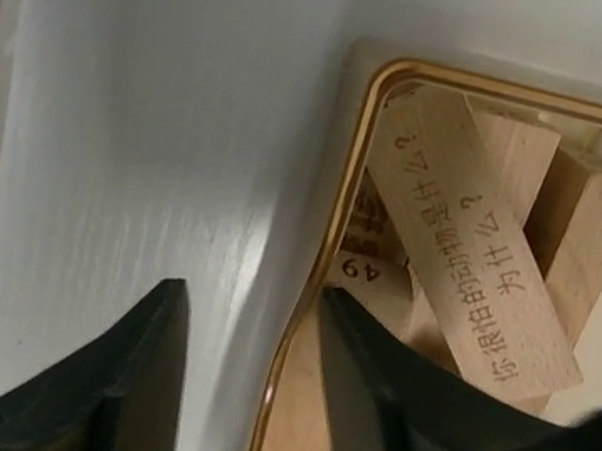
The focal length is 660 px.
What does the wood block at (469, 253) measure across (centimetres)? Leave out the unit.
2.4

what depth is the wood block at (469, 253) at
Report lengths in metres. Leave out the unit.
0.144

